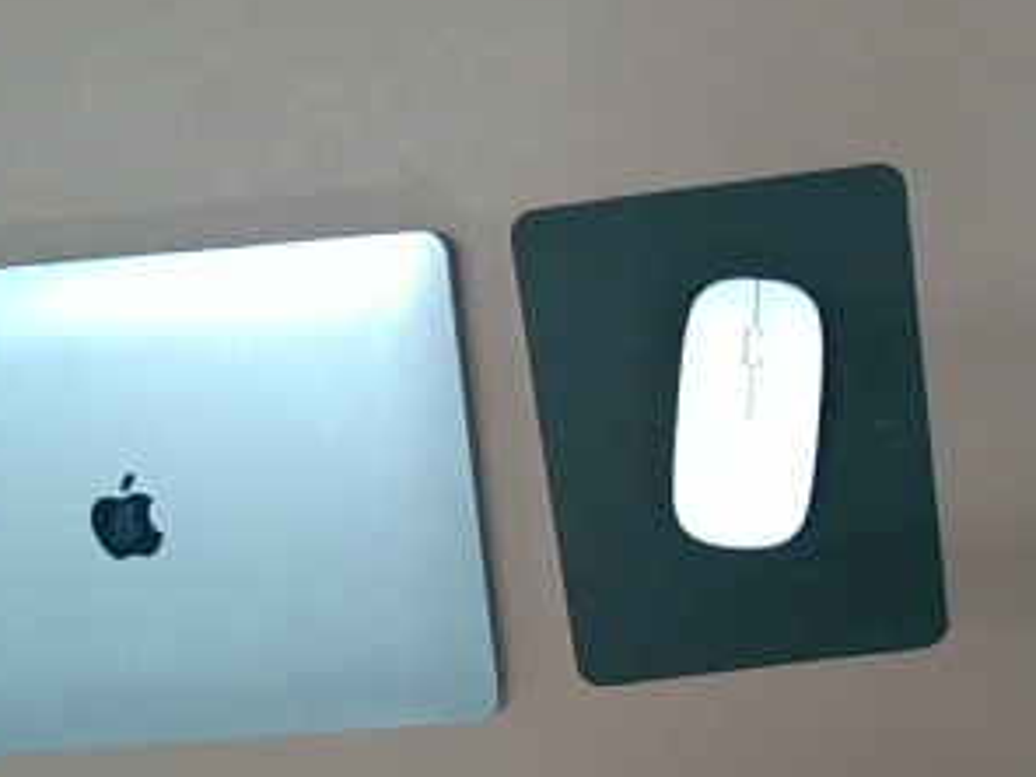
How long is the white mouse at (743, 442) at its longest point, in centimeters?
about 11.0 cm
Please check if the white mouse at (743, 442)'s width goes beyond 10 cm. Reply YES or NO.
NO
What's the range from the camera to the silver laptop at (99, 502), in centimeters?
about 57.9 cm
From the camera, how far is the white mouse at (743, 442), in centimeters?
about 55.2 cm
